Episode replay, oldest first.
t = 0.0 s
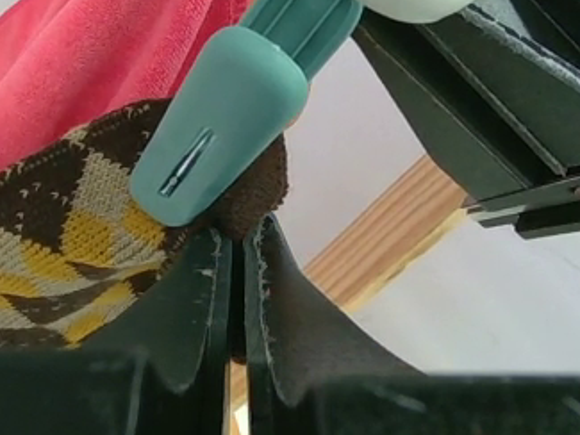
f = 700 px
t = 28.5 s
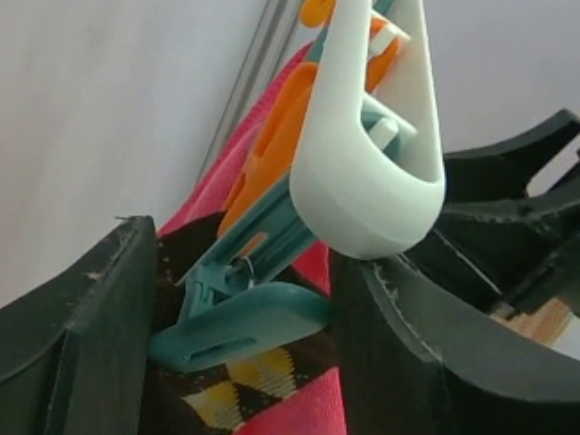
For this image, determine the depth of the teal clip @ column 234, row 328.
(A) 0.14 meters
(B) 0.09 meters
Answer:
A
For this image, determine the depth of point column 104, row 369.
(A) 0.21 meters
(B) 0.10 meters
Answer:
B
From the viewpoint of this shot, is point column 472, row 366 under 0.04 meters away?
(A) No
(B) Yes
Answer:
A
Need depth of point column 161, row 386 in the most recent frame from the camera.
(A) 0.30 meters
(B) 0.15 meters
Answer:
B
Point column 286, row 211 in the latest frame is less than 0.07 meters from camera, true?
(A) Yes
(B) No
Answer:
B
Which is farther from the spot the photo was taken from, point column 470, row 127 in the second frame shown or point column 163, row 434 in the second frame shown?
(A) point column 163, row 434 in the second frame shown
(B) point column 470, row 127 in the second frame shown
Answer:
B
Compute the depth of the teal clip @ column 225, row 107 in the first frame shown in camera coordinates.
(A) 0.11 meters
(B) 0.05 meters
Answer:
A
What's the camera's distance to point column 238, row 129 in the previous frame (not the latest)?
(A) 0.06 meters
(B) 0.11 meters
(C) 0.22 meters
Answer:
B
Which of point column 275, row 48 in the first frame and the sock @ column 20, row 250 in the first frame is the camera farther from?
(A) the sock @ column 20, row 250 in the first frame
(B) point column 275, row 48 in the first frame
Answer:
A
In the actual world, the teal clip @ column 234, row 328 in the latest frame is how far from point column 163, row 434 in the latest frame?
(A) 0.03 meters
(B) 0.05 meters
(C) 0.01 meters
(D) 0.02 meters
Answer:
A
